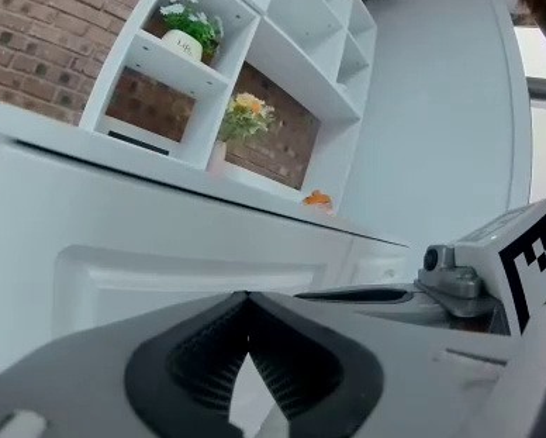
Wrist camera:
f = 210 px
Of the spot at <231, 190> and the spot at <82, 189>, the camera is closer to the spot at <82, 189>.
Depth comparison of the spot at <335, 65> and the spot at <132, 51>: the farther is the spot at <335, 65>.
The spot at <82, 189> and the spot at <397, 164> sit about 1379 mm from each other.
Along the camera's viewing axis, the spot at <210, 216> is 153 mm out.
